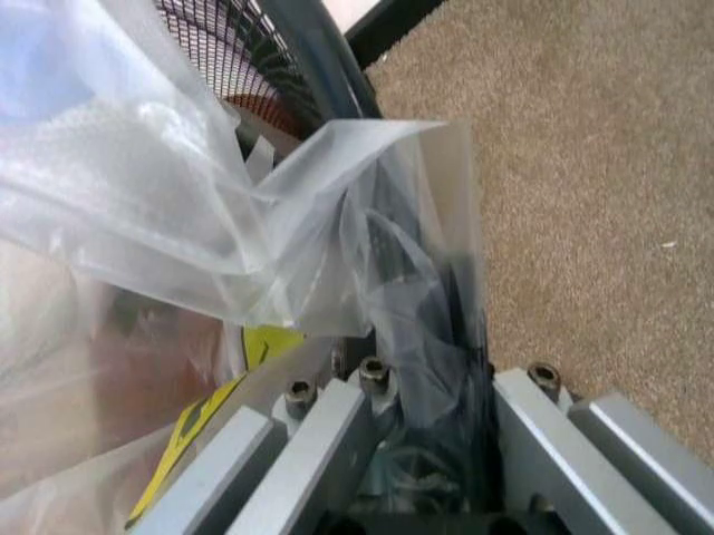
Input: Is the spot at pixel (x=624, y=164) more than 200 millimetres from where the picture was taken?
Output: Yes.
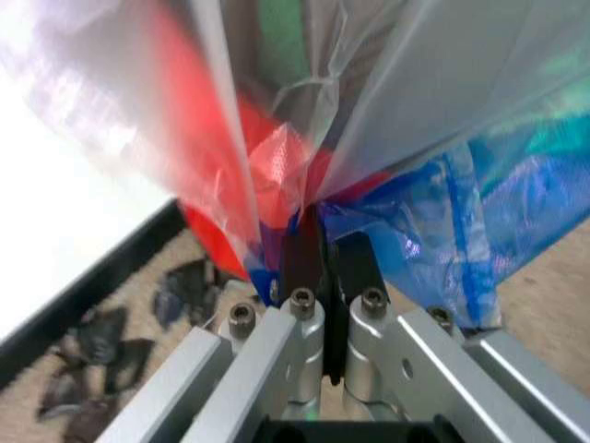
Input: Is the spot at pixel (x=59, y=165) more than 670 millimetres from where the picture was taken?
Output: No.
